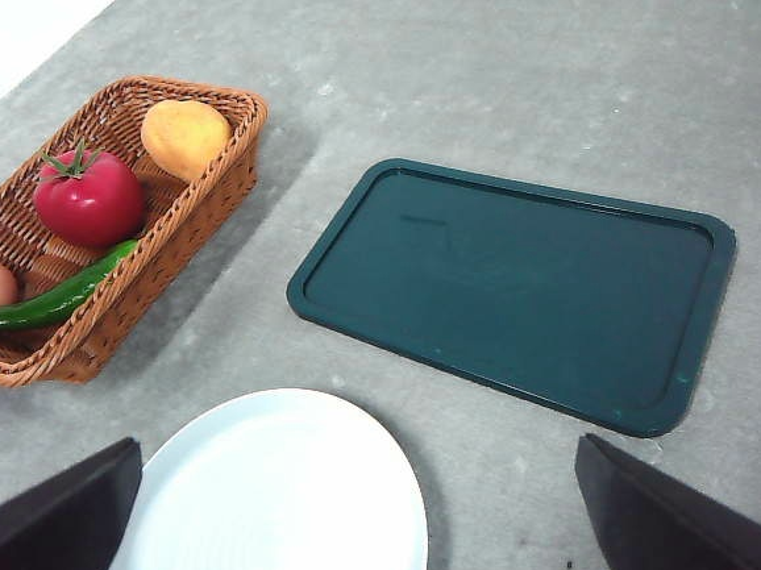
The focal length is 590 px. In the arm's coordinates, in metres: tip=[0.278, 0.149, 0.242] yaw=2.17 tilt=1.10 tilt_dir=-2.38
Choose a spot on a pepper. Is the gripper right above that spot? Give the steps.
Pepper: pixel (38, 306)
Spot straight below the gripper: below the picture
Offset right in the picture ≈ -0.290 m
Offset up in the picture ≈ 0.230 m
Picture right, in the arm's axes = (cos(yaw), sin(yaw)) = (cos(2.17), sin(2.17)) = (-0.564, 0.826)
Picture up, in the arm's axes = (-sin(yaw), cos(yaw)) = (-0.826, -0.564)
Move = offset right * picture right + offset up * picture up = -0.290 * (-0.564, 0.826) + 0.230 * (-0.826, -0.564) = (-0.026, -0.369) m
New position = tip + move = (0.278, 0.149) + (-0.026, -0.369) = (0.252, -0.220) m
Distance to move = sqrt((-0.026)^2 + (-0.369)^2) = 0.370 m
Lined up (within 0.02 m)? 0.370 >= 0.02, so no
